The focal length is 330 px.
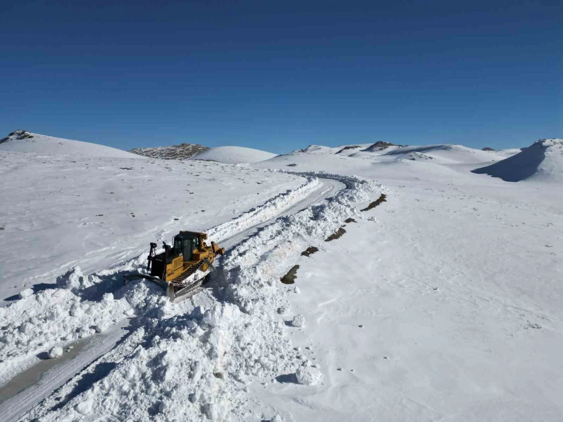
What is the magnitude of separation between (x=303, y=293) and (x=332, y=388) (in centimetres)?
464

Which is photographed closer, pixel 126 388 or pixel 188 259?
pixel 126 388

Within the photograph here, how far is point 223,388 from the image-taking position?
720 cm

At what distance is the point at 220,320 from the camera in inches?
330

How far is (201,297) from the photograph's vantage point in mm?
11273

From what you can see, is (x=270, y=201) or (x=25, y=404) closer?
(x=25, y=404)

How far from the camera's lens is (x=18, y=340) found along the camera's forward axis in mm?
8008

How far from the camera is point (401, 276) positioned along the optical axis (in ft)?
51.1

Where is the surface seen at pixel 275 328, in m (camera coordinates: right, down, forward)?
(-0.18, 3.32, 9.43)

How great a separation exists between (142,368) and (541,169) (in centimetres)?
6403

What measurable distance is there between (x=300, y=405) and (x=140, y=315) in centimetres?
526

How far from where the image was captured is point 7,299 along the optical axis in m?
10.4

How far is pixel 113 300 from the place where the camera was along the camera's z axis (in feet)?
32.0

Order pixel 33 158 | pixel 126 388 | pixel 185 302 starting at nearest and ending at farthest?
pixel 126 388 < pixel 185 302 < pixel 33 158

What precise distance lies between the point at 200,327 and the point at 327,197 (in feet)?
73.7

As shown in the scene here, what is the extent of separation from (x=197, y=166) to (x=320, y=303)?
34357 millimetres

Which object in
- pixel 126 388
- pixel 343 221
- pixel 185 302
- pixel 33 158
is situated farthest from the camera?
pixel 33 158

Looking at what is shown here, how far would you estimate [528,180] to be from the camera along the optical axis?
50.1 m

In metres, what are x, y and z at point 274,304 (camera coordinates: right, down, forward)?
(-0.24, 3.09, 11.00)

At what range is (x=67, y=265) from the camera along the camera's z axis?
13.1 meters

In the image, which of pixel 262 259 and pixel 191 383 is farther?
pixel 262 259

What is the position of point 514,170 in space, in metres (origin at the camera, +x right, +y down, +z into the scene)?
(40.87, -7.06, 58.62)

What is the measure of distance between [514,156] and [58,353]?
79525mm
